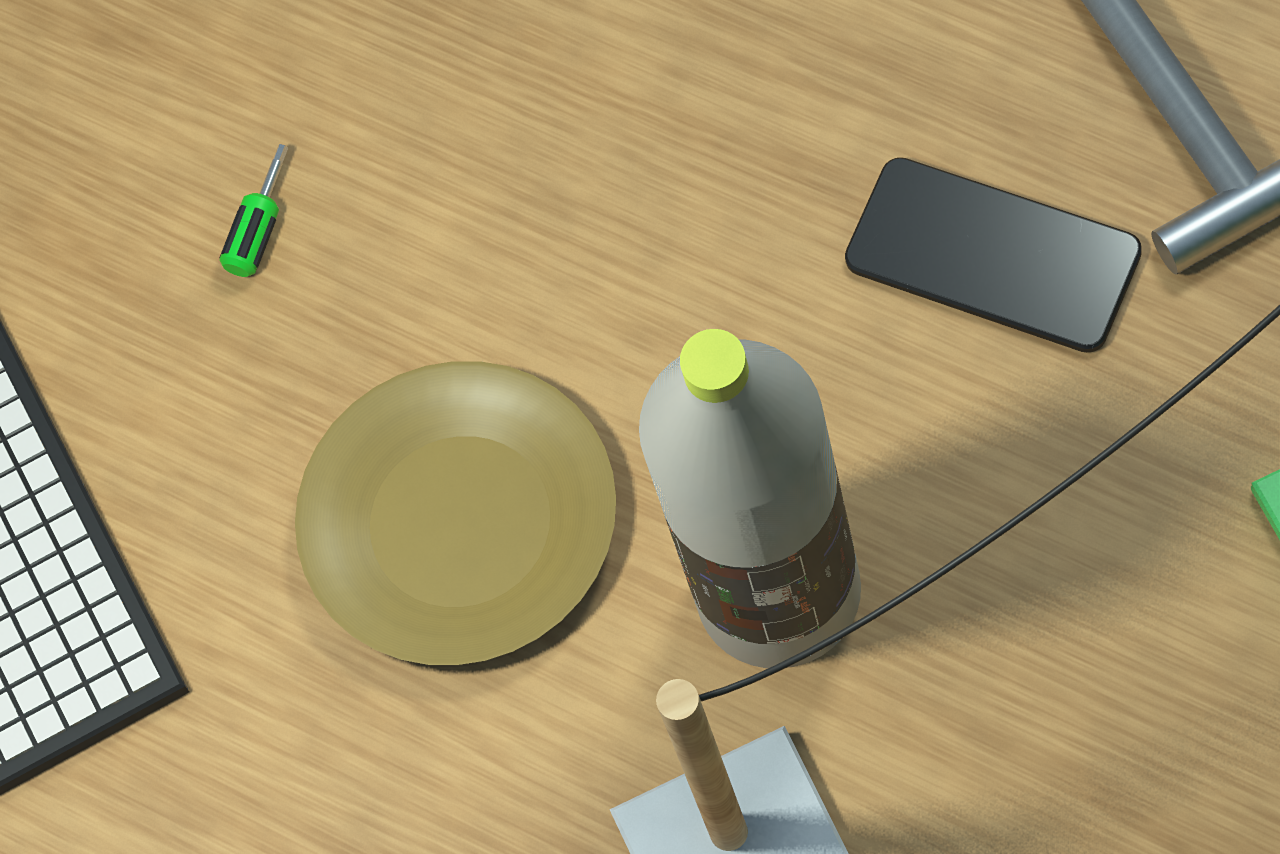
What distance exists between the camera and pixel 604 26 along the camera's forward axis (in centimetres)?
216.5

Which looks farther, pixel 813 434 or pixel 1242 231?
pixel 1242 231

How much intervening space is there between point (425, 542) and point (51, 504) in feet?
0.679

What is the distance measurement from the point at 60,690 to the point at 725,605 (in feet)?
1.220

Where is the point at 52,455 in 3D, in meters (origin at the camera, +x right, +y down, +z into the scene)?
(-0.322, 0.016, 2.093)

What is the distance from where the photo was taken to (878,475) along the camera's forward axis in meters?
2.040

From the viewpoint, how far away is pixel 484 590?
204.0 centimetres

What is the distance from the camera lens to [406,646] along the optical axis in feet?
6.627

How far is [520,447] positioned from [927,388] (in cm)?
22.2

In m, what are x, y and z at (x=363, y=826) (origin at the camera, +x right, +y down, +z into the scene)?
(-0.145, 0.209, 2.003)

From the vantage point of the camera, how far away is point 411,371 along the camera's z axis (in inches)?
81.80

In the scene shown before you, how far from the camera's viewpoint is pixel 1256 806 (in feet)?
6.382

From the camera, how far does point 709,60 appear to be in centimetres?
214.8

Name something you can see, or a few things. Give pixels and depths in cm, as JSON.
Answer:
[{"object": "phone", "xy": [994, 254], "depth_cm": 207.1}, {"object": "bottle", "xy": [751, 497], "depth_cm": 178.9}]

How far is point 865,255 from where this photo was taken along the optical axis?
2.081 metres

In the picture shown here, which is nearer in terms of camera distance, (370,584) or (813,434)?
(813,434)

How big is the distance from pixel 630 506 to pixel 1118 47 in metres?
0.370

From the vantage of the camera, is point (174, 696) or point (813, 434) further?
point (174, 696)
